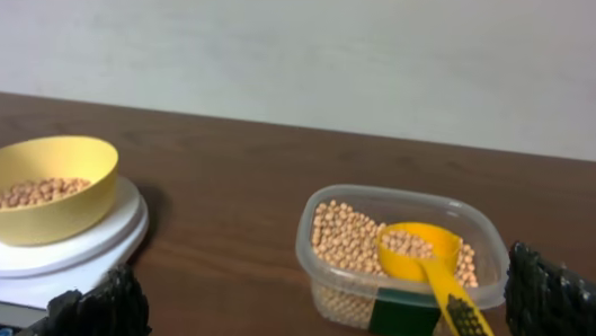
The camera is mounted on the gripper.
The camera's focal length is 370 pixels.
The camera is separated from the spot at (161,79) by 62.9 centimetres.
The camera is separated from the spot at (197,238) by 37.5 centimetres.
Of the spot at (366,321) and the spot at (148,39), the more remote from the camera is the spot at (148,39).
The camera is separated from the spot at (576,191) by 50.6 centimetres.
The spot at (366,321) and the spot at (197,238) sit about 18.8 centimetres from each other.
